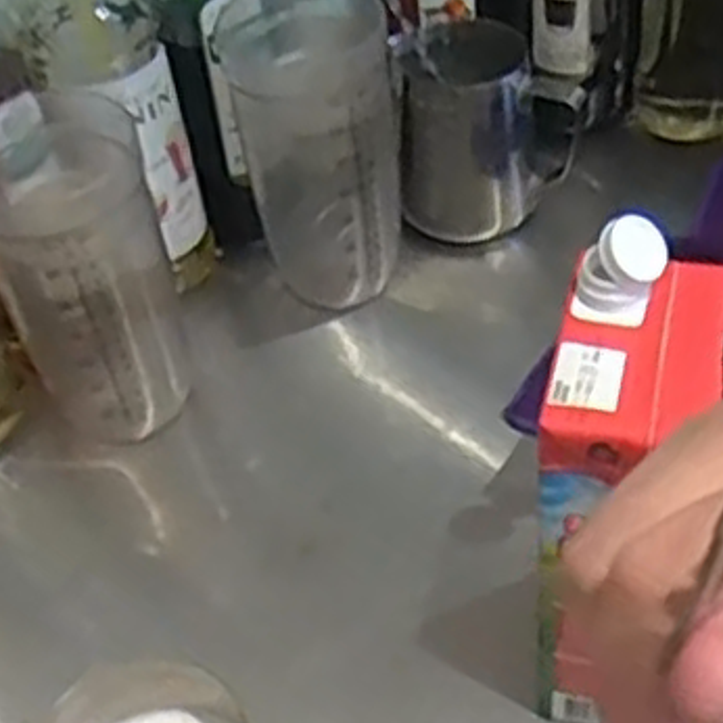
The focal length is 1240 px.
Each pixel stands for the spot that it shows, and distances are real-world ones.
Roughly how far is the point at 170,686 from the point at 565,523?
168mm

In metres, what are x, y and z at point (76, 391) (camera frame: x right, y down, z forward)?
(-0.151, 0.016, 0.672)

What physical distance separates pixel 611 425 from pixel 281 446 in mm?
445

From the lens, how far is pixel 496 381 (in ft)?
2.731

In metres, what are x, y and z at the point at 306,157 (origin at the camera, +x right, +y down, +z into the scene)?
(-0.030, -0.113, 0.698)

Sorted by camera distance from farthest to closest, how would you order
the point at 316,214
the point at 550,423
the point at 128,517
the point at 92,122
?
the point at 128,517, the point at 316,214, the point at 92,122, the point at 550,423

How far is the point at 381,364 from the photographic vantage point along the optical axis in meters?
0.829

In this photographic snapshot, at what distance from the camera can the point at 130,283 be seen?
655 millimetres

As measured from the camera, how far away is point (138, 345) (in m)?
0.676

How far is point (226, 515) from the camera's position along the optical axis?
0.821 metres

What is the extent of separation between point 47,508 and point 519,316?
12.87 inches

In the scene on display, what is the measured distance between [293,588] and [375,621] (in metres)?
0.059

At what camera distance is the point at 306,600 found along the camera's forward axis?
82.9 cm

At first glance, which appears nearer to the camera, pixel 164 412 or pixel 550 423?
pixel 550 423

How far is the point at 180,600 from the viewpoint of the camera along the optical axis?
0.823m

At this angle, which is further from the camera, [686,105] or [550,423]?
[686,105]

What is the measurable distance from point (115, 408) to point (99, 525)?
155 mm

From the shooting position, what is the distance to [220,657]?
834 millimetres

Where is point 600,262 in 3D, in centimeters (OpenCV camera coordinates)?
(8.6, -3.5, 44.1)

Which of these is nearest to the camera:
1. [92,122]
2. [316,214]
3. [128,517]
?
[92,122]

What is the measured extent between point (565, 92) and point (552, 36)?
113mm

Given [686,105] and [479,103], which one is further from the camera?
[686,105]

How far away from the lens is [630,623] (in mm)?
197
